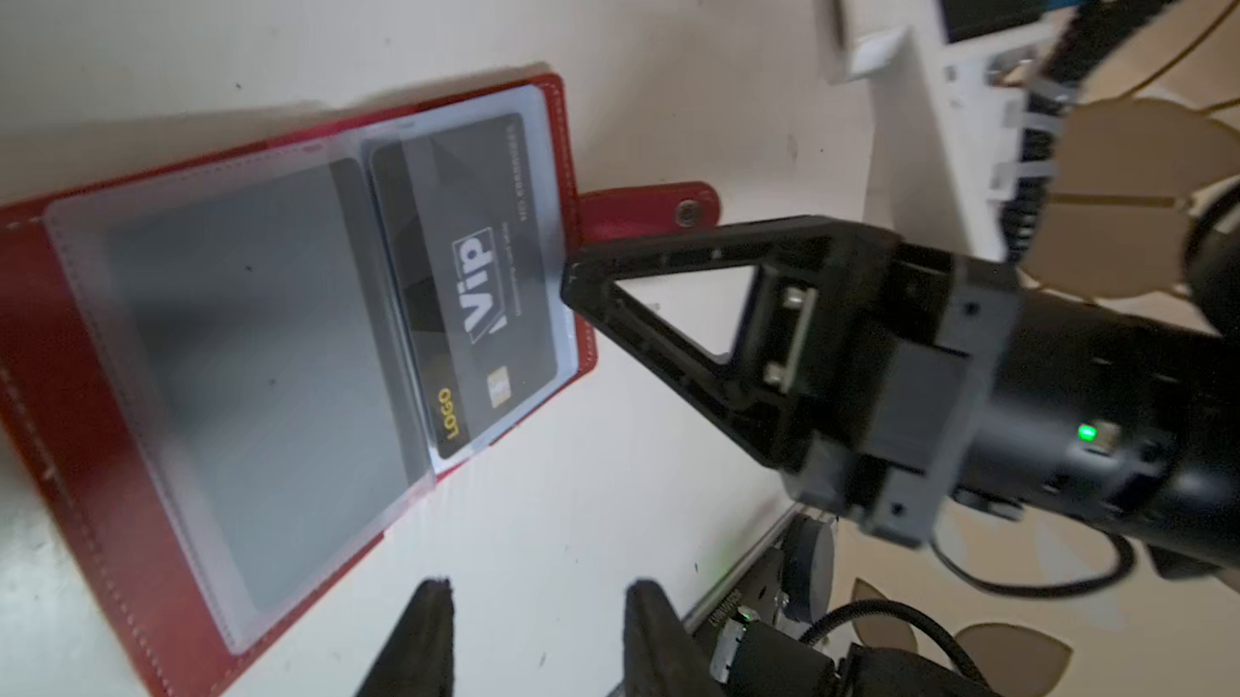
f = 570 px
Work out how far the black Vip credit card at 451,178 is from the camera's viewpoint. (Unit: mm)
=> 161
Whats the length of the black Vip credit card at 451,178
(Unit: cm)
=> 9.0
